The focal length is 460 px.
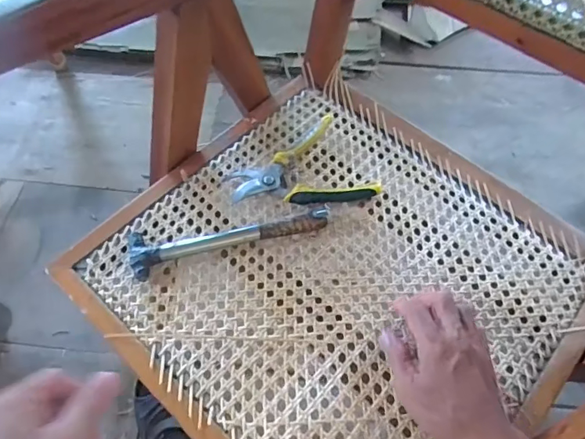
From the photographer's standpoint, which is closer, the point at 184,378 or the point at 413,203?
the point at 184,378

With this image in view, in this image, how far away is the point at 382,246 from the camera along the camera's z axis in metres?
0.56

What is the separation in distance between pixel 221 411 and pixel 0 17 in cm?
39.3

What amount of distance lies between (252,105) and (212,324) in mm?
311

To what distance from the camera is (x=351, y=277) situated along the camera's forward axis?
53.4 cm

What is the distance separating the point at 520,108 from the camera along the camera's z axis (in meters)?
1.31

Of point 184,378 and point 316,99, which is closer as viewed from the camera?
point 184,378

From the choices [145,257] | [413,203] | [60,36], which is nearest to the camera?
[60,36]

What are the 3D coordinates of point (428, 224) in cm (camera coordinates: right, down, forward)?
(16.8, 0.6, 57.4)

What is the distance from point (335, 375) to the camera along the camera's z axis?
0.47 meters

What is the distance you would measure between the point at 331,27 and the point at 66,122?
0.89 m

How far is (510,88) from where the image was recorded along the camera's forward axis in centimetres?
132.7

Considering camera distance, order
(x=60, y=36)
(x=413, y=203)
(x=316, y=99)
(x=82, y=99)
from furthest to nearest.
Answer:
(x=82, y=99), (x=316, y=99), (x=413, y=203), (x=60, y=36)

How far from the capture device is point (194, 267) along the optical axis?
53.5 centimetres

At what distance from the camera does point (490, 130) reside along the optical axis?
1249 mm

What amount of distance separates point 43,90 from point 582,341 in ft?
4.50

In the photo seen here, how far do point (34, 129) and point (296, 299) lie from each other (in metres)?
1.03

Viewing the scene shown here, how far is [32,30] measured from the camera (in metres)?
0.38

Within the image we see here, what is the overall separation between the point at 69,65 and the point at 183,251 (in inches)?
42.07

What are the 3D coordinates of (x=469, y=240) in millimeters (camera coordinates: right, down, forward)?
(215, 25, 564)

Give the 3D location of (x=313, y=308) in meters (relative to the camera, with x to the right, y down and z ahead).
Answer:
(0.023, 0.098, 0.514)

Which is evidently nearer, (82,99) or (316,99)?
(316,99)

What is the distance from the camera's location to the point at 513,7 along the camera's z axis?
1.513 feet
